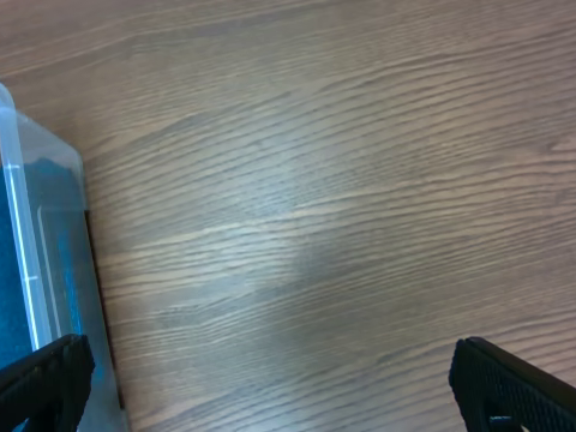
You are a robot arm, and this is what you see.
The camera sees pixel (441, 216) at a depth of forty centimetres.
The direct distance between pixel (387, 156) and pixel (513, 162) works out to thirteen centimetres.
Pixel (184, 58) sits forty-one centimetres from the camera.
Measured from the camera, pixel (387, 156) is forty-one centimetres away.
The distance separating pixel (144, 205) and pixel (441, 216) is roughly thirty-one centimetres.
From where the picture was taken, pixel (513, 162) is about forty-one centimetres away.
